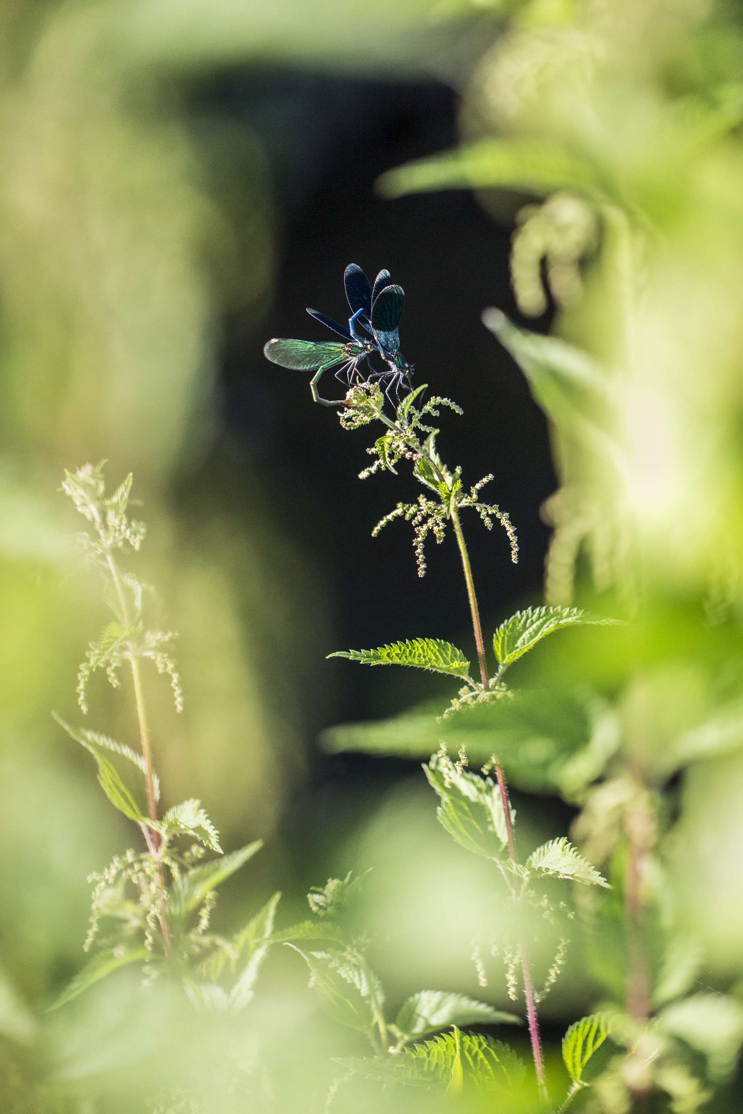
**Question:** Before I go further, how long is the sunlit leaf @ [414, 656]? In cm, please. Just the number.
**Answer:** 4.6

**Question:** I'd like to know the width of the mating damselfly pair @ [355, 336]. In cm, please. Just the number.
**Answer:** 4.8

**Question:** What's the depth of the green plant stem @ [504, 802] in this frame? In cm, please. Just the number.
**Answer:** 30.8

